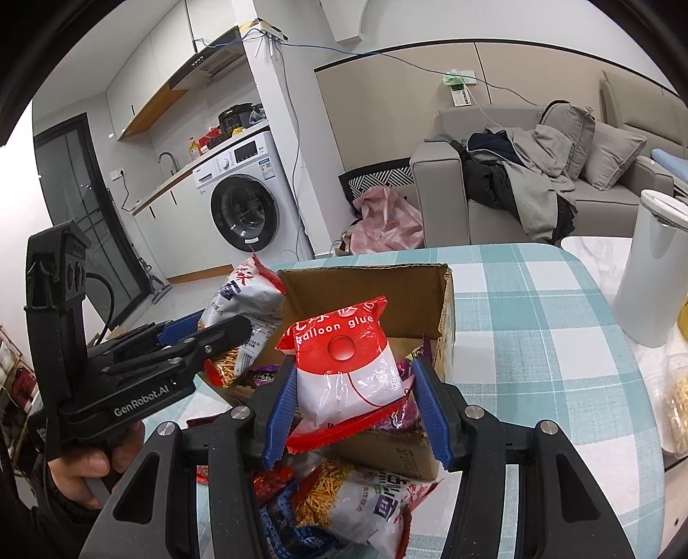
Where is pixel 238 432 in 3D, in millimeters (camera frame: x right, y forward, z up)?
(-35, 65, -40)

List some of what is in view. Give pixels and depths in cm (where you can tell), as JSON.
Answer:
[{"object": "checked tablecloth", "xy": [538, 326], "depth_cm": 29.9}, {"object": "cardboard box", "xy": [370, 292]}, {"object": "red-and-white balloon glue packet", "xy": [348, 370], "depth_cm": 11.9}]

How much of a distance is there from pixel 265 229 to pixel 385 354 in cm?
169.2

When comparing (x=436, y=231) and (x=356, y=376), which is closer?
(x=356, y=376)

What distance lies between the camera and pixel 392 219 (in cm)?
174.0

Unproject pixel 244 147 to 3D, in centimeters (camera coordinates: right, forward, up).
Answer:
(-69.0, 132.2, 91.9)

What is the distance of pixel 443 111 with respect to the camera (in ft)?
4.496

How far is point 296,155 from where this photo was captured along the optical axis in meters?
1.354

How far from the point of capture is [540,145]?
93.0 cm

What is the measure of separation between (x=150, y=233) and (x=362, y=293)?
9.709 ft

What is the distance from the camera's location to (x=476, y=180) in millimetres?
970

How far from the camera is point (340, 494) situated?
152mm

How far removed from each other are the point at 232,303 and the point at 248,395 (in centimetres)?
8.0

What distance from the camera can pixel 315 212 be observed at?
5.177ft

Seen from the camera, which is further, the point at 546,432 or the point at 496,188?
the point at 496,188

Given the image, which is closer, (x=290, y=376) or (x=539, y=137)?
(x=290, y=376)

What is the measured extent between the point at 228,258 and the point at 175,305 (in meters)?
0.766

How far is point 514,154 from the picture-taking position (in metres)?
0.979
